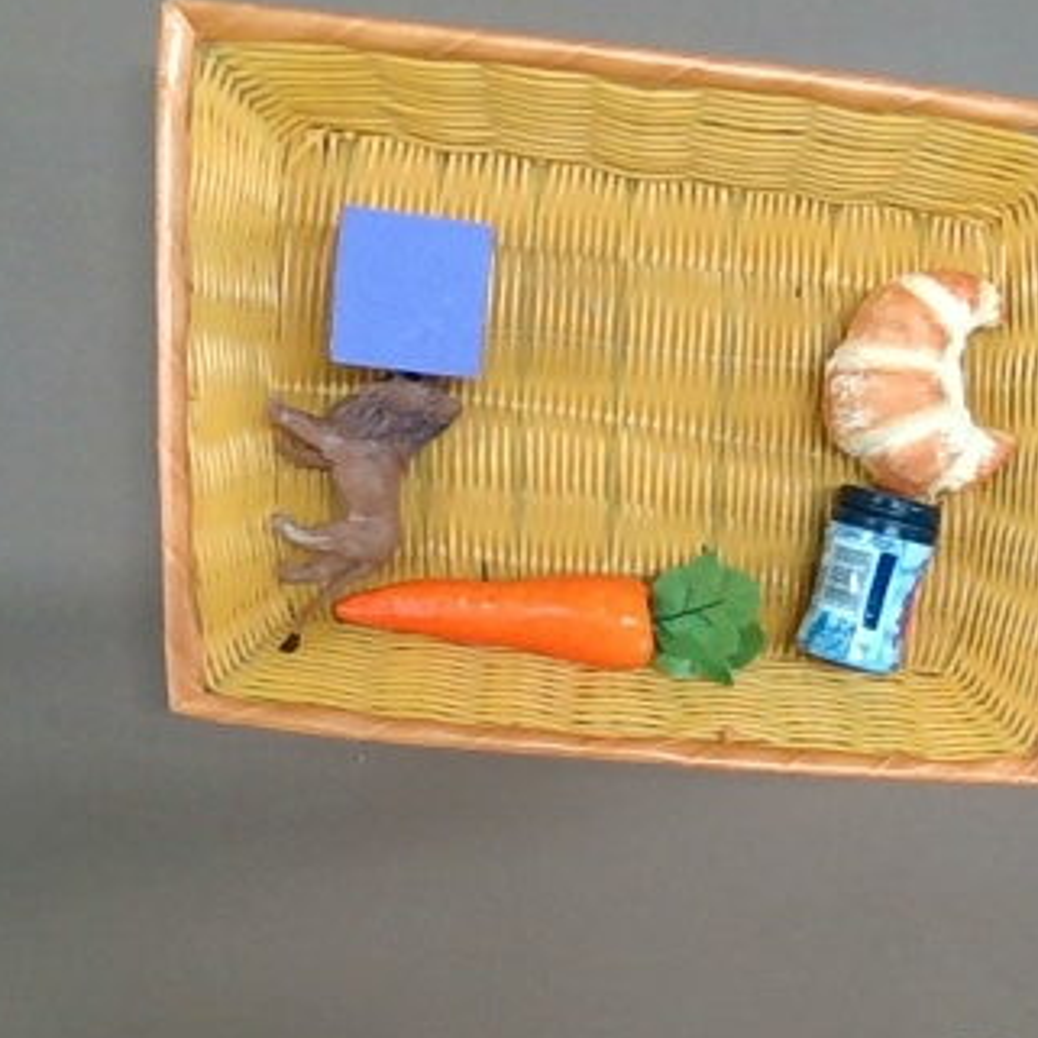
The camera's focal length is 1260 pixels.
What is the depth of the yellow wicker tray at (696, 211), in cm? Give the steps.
Actual span: about 28.6 cm
Edge pixels: (595, 756), (656, 53)
Span in the image = sqrt((656 - 595)^2 + (756 - 53)^2) = 706 px
Distance = focal length * actual span / span in the image = 1260 * 28.6 / 706 = 51.0 cm
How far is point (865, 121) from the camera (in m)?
0.508
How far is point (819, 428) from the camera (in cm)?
58.1
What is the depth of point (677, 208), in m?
0.558
